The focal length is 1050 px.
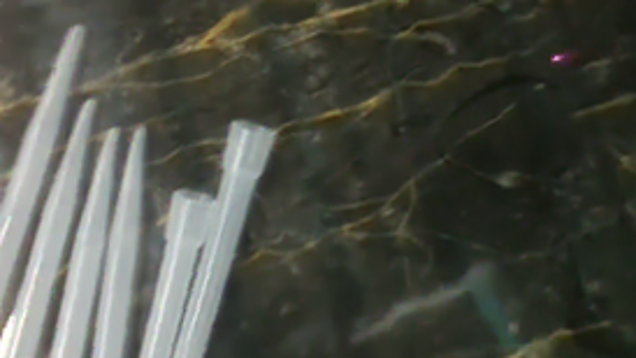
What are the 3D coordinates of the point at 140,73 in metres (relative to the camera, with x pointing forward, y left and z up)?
(0.372, 0.063, 0.038)

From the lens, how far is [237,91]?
36.7cm

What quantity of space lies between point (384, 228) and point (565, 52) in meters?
0.086

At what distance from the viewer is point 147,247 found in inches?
14.82

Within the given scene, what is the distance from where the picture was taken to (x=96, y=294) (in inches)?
14.97

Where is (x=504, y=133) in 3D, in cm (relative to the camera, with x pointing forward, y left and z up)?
(35.6, -6.4, 1.5)

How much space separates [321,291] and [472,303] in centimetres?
5.3

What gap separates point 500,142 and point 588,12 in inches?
2.08

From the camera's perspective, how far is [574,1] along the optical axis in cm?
34.8

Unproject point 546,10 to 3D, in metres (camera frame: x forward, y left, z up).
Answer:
(0.350, -0.077, 0.057)

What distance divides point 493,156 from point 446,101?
25mm

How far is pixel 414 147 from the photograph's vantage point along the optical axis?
361 millimetres

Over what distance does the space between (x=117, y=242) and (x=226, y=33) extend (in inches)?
3.30

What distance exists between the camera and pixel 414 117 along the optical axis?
36.0 cm

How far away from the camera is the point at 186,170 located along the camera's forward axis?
373 mm

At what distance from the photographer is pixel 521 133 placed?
35.5 cm

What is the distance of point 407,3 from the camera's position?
0.356 meters

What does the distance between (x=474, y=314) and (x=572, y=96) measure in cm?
8.2
